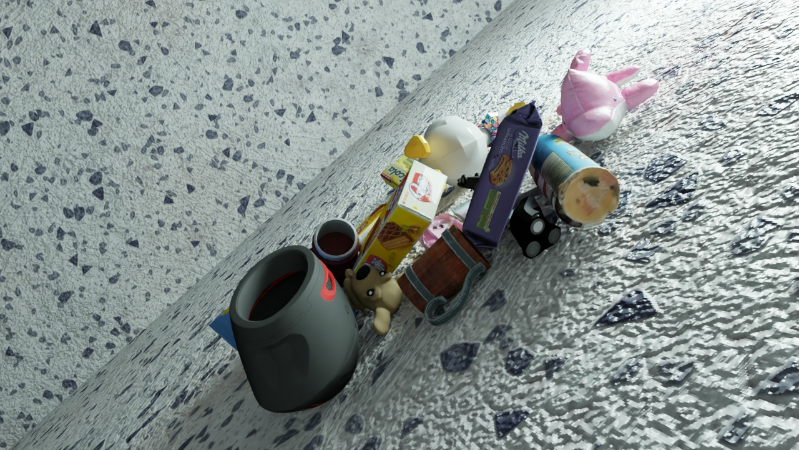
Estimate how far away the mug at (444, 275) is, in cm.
78.3
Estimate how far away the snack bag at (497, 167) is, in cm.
79.1
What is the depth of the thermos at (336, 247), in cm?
108.4
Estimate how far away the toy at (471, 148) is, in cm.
116.4
